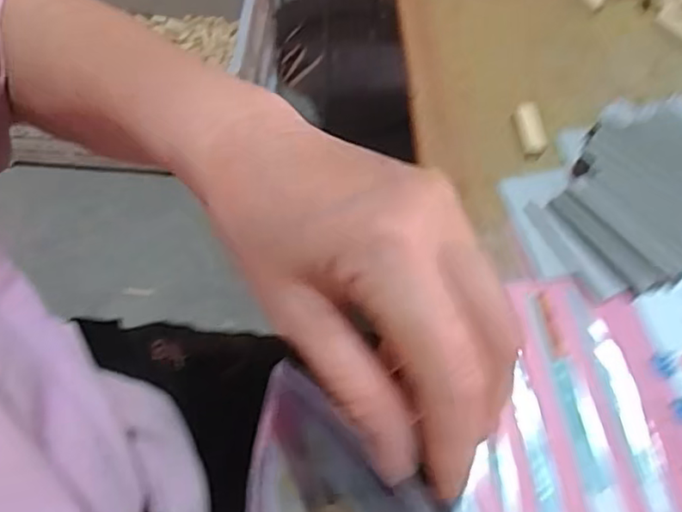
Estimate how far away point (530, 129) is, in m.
0.331
